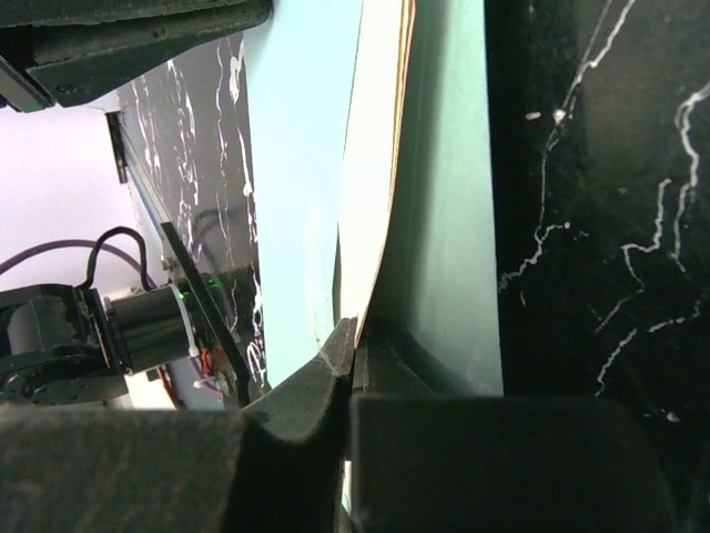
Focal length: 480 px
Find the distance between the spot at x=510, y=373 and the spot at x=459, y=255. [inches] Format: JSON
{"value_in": 1.1}
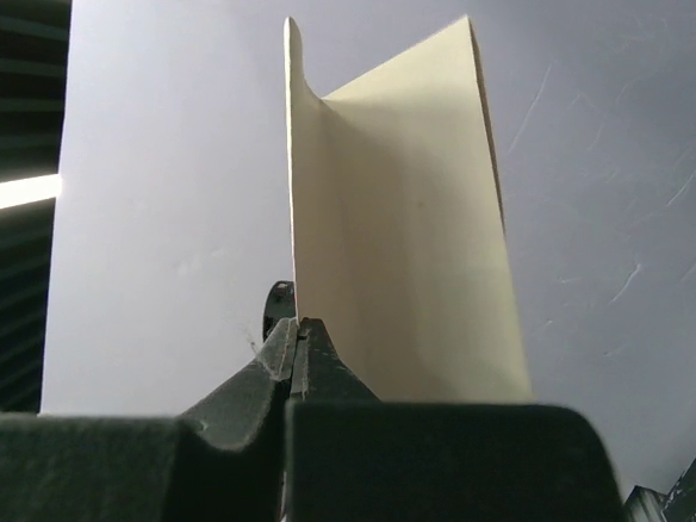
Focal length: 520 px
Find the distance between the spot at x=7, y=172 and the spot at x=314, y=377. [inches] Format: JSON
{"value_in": 104.2}
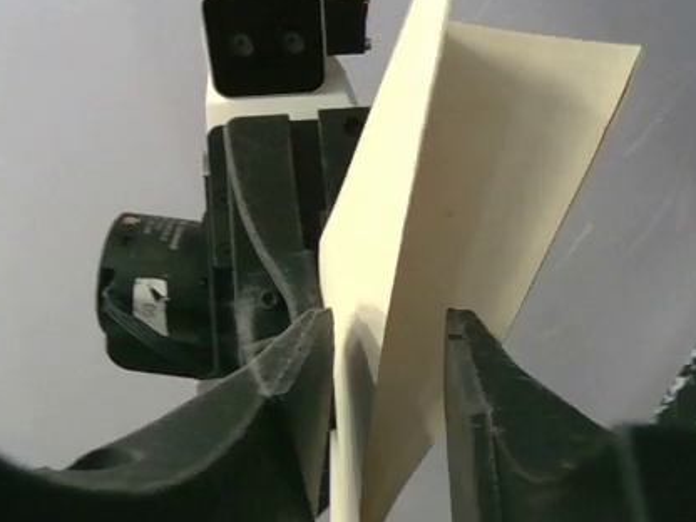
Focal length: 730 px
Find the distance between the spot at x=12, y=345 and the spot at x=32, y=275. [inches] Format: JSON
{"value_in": 3.2}
